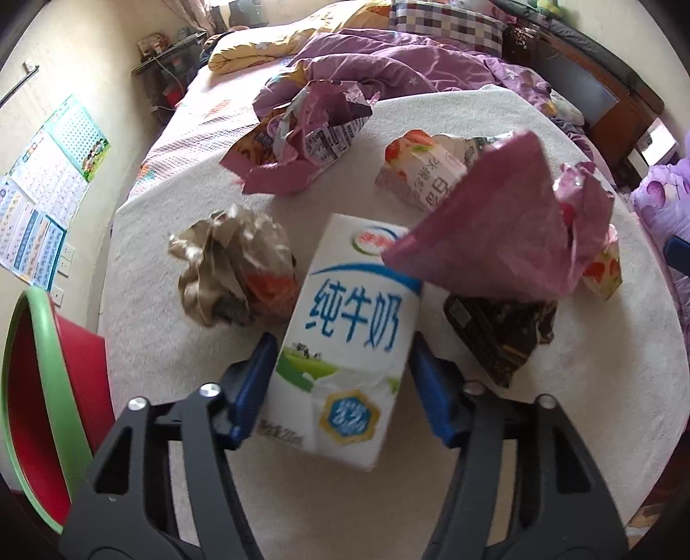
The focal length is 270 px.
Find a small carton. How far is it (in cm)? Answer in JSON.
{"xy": [334, 384], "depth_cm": 9.4}
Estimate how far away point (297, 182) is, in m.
0.168
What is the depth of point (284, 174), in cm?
14.6
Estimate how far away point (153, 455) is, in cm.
4.7
